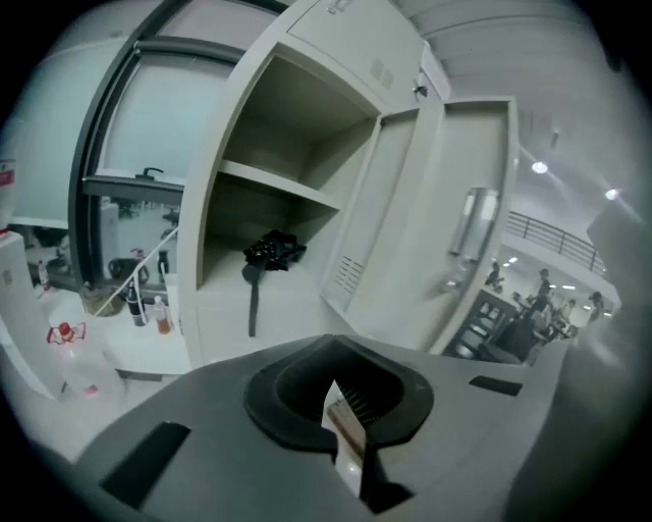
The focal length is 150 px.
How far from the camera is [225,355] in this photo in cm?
26.5

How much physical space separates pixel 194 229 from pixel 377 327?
303 mm

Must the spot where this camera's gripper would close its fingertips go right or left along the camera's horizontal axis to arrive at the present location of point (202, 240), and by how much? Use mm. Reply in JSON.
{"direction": "left", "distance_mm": 197}

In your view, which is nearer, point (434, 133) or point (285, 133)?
point (434, 133)

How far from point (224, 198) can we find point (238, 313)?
0.441 m

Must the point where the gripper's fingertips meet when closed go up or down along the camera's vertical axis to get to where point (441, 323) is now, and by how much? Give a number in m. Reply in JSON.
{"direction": "down", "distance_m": 0.024}

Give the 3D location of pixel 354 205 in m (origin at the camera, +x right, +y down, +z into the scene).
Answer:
(0.052, -0.112, 0.299)

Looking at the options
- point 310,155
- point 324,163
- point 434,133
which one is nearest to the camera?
point 434,133

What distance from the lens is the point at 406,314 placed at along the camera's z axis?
19.2cm

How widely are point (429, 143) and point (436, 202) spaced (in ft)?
0.332

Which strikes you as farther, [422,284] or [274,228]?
[274,228]

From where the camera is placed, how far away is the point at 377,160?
25.9cm

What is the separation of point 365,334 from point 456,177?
10.55 inches

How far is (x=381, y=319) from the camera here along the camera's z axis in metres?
0.221

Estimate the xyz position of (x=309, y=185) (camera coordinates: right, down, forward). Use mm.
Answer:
(-66, -260, 495)

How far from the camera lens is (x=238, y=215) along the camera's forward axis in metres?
0.522

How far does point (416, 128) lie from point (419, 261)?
223 millimetres

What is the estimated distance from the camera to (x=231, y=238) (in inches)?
20.56

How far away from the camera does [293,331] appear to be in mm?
352

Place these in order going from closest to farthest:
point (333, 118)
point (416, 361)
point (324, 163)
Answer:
point (416, 361) → point (333, 118) → point (324, 163)

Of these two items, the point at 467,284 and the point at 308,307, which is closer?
the point at 467,284

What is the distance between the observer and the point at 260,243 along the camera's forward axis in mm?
358

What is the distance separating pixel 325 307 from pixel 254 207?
0.456m

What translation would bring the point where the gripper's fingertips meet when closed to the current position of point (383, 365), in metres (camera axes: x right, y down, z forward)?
(0.019, -0.003, -0.046)

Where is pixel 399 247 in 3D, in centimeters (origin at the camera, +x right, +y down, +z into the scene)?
(10.3, -1.9, 21.1)

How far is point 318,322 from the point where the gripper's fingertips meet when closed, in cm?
29.9

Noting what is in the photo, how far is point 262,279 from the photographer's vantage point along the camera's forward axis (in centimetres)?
31.6
